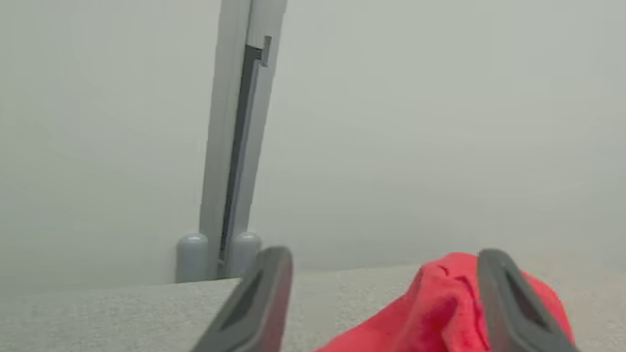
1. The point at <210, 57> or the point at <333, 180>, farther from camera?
point at <333, 180>
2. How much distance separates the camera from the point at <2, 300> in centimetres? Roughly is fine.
34
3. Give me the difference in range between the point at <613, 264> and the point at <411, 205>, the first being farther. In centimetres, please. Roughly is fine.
26
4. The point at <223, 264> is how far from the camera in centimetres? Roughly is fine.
69
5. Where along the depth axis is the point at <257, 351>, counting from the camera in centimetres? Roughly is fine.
8
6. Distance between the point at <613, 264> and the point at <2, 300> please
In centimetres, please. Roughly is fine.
111
